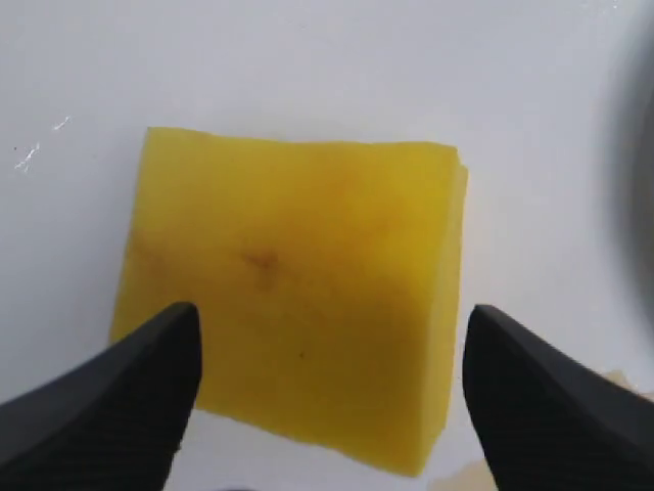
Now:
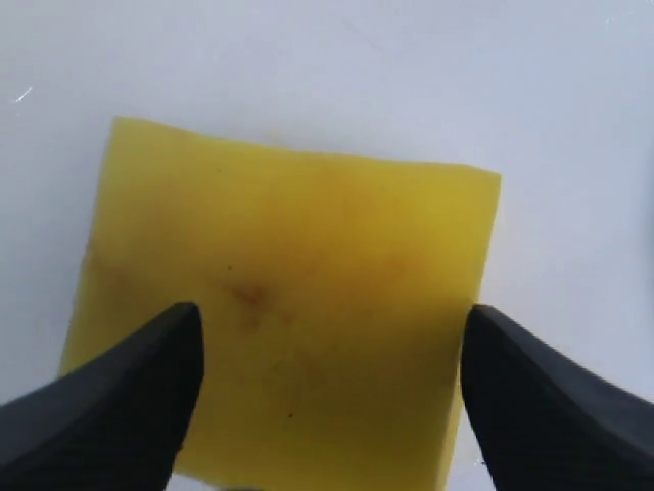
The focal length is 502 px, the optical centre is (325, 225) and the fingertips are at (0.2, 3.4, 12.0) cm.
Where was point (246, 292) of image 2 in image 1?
[260, 259]
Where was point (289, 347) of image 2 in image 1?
[296, 301]
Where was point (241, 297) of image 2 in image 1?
[256, 263]
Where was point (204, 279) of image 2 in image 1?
[226, 252]
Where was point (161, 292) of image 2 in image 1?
[191, 266]
